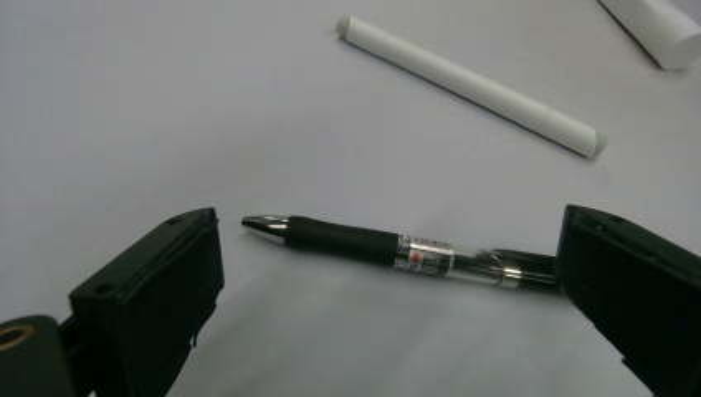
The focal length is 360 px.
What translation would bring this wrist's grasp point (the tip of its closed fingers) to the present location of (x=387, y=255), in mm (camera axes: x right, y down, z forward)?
(3, 13, 10)

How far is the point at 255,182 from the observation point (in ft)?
0.459

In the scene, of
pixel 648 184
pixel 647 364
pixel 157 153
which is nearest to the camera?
pixel 647 364

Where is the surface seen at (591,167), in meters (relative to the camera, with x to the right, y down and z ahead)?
(0.112, -0.014, 0.165)

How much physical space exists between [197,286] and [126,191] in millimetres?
80

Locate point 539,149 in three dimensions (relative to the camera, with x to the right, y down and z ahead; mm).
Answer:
(90, -23, 168)

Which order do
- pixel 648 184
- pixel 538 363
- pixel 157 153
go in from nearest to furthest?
pixel 538 363 → pixel 157 153 → pixel 648 184

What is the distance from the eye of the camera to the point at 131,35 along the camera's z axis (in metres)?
0.181

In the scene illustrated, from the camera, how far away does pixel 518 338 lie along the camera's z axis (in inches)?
4.64

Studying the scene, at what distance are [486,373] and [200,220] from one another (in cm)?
9.6

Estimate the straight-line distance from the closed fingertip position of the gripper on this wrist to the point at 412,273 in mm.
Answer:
27

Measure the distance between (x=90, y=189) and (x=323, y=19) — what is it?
15.1 cm

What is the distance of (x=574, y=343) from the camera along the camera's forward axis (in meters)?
0.119

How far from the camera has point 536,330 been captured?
12.0 centimetres

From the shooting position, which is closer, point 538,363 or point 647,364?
point 647,364

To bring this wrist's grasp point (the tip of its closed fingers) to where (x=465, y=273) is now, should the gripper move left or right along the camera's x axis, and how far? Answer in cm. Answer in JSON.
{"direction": "right", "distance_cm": 3.0}

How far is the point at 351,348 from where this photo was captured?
0.361ft

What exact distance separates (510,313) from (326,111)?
11.2cm

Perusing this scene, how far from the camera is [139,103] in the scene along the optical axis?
0.156 meters

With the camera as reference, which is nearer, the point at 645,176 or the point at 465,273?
the point at 465,273

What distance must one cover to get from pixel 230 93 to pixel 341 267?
98 millimetres

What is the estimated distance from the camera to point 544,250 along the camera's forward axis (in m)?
0.137

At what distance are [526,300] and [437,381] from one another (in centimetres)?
4.5

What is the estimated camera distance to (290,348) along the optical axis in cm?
10.8

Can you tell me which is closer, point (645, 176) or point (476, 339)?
point (476, 339)

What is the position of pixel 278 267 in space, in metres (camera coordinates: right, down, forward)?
(-0.024, 0.024, 0.122)

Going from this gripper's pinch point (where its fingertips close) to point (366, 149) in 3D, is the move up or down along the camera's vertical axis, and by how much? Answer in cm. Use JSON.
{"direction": "up", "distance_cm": 2.8}
